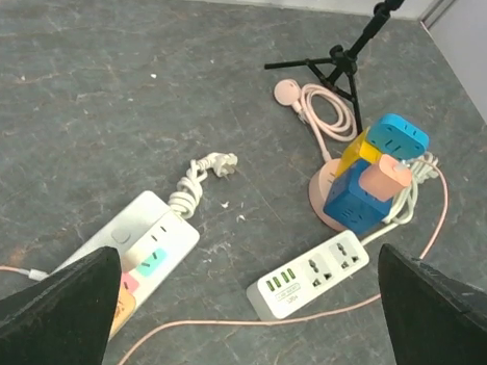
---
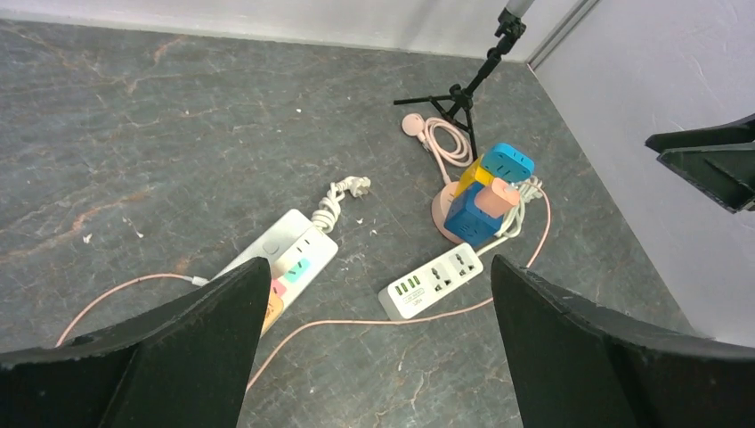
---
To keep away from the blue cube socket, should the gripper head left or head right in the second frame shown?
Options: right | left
left
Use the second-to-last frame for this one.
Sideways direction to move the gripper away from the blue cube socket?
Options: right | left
left
